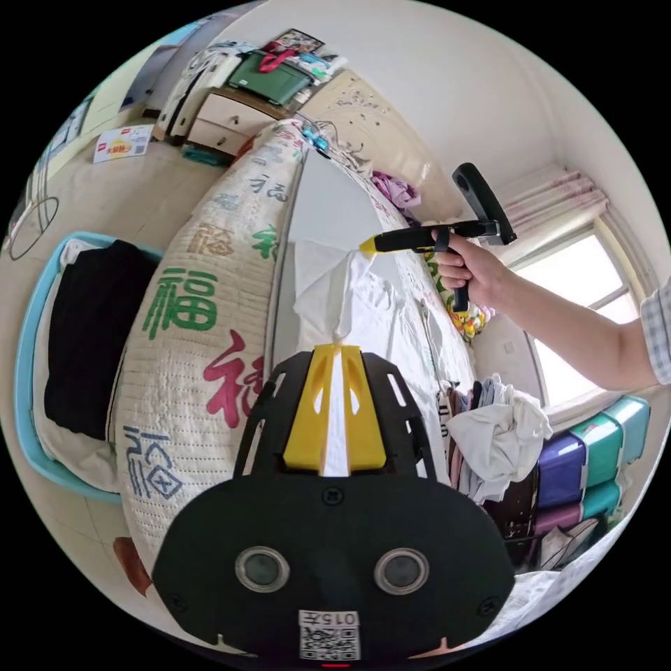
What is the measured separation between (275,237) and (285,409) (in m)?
0.338

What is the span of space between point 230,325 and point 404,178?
199.5 cm

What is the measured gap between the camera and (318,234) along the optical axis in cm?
39.1

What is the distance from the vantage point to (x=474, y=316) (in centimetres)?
111.7

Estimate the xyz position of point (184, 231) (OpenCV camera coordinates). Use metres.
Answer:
(-0.241, -0.175, 0.221)

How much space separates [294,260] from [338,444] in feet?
0.940

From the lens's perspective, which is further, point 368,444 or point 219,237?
point 219,237

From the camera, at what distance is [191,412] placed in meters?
0.148

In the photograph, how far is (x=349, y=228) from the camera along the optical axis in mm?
518

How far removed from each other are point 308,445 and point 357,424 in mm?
21

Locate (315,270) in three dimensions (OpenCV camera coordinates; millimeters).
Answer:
(-40, -129, 333)

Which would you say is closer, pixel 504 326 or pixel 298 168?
pixel 298 168

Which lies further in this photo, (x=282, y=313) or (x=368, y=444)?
(x=282, y=313)

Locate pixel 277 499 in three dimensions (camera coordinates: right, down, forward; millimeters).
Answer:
(-17, 45, 43)

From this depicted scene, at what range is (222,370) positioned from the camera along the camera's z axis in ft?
0.613

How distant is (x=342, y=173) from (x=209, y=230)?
0.900m

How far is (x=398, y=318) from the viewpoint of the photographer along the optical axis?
1.626 feet

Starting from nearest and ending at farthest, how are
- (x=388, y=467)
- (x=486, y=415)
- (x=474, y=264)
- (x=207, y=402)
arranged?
(x=388, y=467) < (x=207, y=402) < (x=474, y=264) < (x=486, y=415)

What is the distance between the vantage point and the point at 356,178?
950 mm

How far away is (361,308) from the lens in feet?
1.272

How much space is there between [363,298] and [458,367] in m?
0.761

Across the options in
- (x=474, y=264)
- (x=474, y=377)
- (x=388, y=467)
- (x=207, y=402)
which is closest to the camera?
(x=388, y=467)

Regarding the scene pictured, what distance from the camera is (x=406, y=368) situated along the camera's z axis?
0.428 metres
